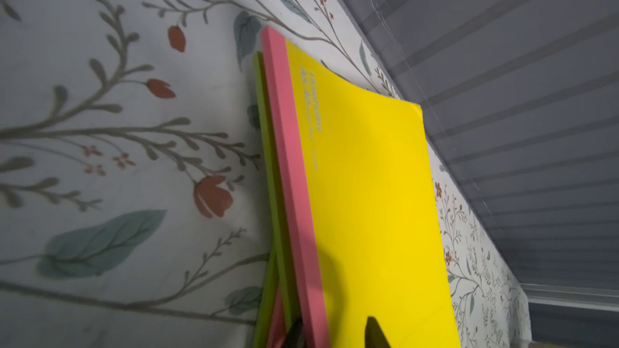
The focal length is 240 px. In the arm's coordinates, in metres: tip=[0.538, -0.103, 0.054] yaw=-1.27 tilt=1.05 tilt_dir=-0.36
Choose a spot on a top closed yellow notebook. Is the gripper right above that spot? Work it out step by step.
Top closed yellow notebook: pixel (374, 204)
Going straight down, the gripper lands at: (331, 328)
Gap right in the picture ~ 0.037 m
Gap up in the picture ~ 0.055 m
Picture right, in the arm's axes = (cos(yaw), sin(yaw)) = (cos(-1.27), sin(-1.27)) = (0.296, -0.955)
Picture up, in the arm's axes = (-sin(yaw), cos(yaw)) = (0.955, 0.296)
Move = gap right * picture right + gap up * picture up = 0.037 * (0.296, -0.955) + 0.055 * (0.955, 0.296) = (0.063, -0.019) m
Goal = tip + move = (0.538, -0.103) + (0.063, -0.019) = (0.601, -0.122) m
Distance to move = sqrt(0.063**2 + (-0.019)**2) = 0.066 m
Lined up (within 0.02 m)? 0.066 >= 0.02, so no
